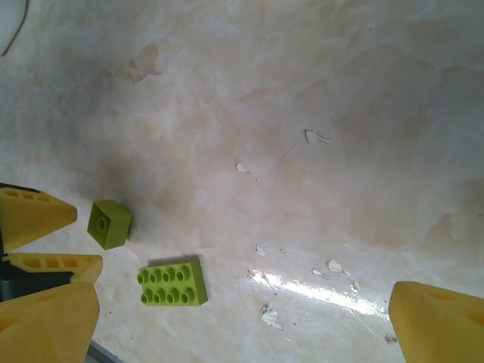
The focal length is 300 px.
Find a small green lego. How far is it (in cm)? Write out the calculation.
Position in the image: (110, 223)
Edges: (104, 249), (114, 200)
Span in the image = √((114 − 104)² + (249 − 200)²) = 50 px
Physical span ≈ 4.3 cm
Distance from the camera = focal length × physical span / span in the image = 300 × 4.3 / 50 = 25.8 cm
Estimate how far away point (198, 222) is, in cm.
21.9
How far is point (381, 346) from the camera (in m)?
0.152
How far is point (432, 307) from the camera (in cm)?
7.4
